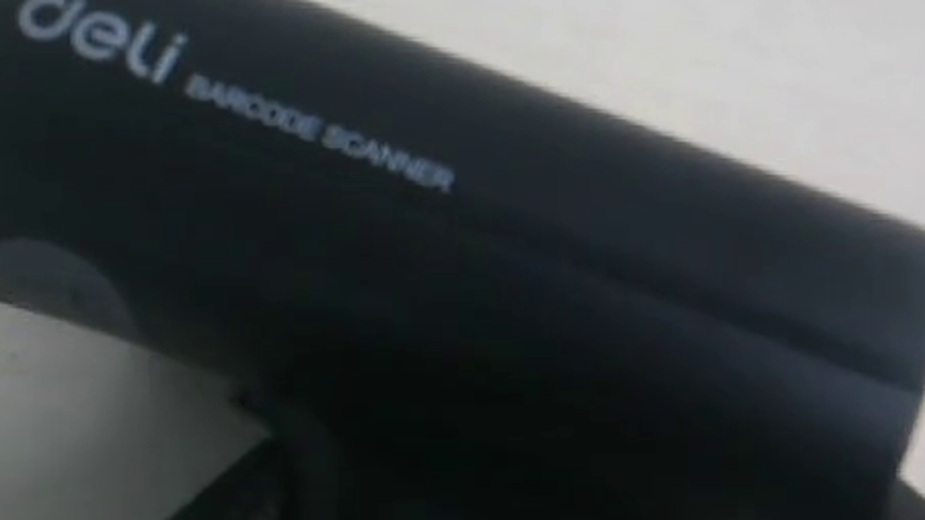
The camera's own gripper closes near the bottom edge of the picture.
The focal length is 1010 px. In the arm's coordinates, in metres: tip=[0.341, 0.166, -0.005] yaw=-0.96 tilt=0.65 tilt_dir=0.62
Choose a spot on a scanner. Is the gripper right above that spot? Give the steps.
Scanner: pixel (416, 276)
Going straight down, the gripper lands at: (549, 501)
Error right in the image ≈ -0.012 m
Error up in the image ≈ 0.017 m
Image right, in the arm's axes = (cos(yaw), sin(yaw)) = (cos(-0.96), sin(-0.96)) = (0.574, -0.819)
Image up, in the arm's axes = (-sin(yaw), cos(yaw)) = (0.819, 0.574)
Move = error right · image right + error up · image up = -0.012 · (0.574, -0.819) + 0.017 · (0.819, 0.574) = (0.007, 0.020) m
New position = tip + move = (0.341, 0.166) + (0.007, 0.020) = (0.348, 0.186) m
Distance to move = √(0.007² + 0.020²) = 0.021 m
Lined up (within 0.02 m)? 0.021 ≥ 0.02, so no
